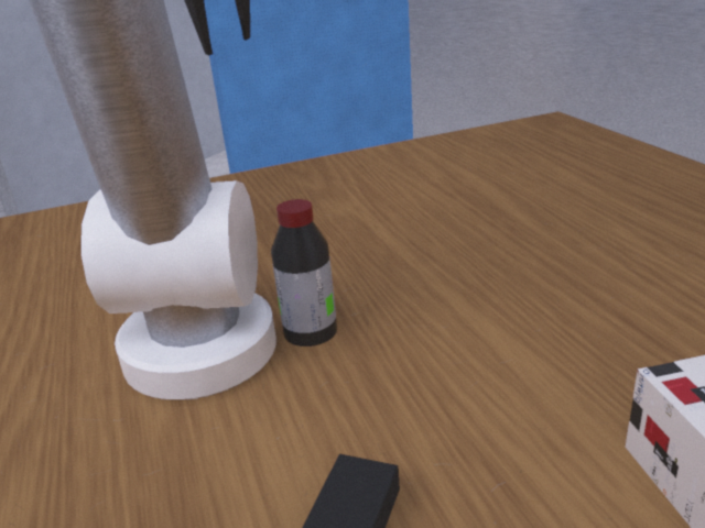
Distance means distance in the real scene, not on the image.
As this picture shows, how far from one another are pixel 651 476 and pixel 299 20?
127.3 centimetres

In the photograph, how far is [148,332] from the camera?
0.560 m

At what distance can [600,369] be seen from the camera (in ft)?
1.714

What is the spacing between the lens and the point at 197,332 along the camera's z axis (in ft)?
1.747

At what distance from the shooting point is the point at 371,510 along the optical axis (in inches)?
15.25

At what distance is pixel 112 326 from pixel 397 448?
32.8 centimetres

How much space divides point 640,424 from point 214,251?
31.9 cm

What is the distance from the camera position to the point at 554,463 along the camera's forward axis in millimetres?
438

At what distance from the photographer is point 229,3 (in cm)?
138.3

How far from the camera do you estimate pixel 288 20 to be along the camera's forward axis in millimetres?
1439

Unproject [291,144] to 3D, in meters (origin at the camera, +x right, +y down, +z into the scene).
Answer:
(-0.147, -0.287, 1.562)

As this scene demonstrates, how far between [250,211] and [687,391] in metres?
0.361

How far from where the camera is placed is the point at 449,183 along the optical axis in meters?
0.906

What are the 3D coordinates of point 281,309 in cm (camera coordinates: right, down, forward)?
(-6.3, 4.1, 58.0)

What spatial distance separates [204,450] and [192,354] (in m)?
0.082

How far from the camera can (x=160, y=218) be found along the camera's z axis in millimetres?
473

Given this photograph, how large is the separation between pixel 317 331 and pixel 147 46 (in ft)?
0.909

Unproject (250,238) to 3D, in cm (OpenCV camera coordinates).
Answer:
(-8.7, -2.2, 55.9)
